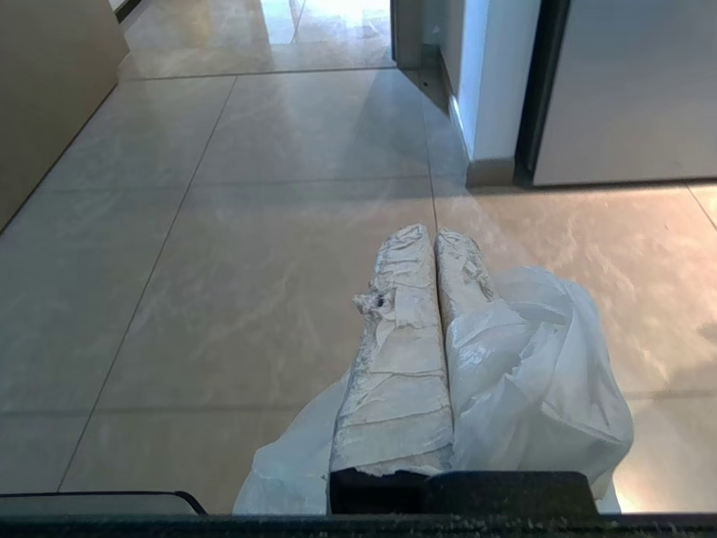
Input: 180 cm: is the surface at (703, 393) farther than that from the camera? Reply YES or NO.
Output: NO.
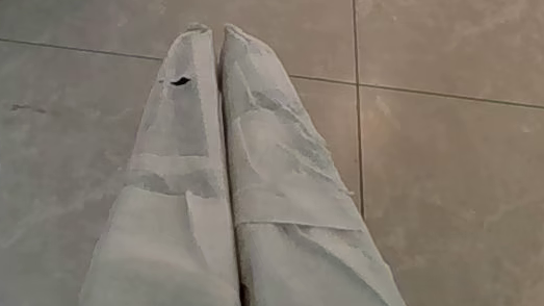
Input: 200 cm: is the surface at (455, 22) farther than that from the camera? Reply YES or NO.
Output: NO.
